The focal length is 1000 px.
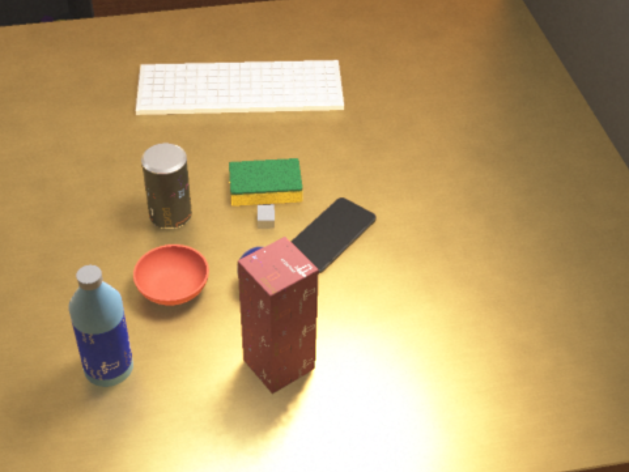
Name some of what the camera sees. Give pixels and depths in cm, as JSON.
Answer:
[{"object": "can", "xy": [166, 186], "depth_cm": 145.3}, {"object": "sponge", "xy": [266, 182], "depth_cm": 155.3}, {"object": "keyboard", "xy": [239, 88], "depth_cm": 174.6}, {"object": "bottle", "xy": [100, 330], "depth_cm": 123.3}]

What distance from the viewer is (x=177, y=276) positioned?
57.04 inches

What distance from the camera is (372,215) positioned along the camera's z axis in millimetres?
1539

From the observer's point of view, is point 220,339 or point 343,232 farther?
point 343,232

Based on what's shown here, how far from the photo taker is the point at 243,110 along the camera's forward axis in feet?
5.628

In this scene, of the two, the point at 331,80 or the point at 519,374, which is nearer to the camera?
the point at 519,374

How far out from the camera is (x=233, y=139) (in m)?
1.671

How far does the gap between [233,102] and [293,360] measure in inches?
23.05

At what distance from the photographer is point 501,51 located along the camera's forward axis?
1.859 metres

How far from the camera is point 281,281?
46.68 inches

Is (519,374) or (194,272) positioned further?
(194,272)

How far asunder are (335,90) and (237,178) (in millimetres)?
291

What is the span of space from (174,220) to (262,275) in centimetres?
35.4

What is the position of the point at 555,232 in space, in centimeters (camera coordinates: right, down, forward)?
(36.9, -0.6, 153.1)

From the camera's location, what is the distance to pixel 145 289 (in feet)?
4.661

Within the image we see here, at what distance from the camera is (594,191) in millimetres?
1596

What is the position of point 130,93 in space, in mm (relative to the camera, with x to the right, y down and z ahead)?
(-325, -252, 1753)

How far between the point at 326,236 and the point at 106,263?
329 mm
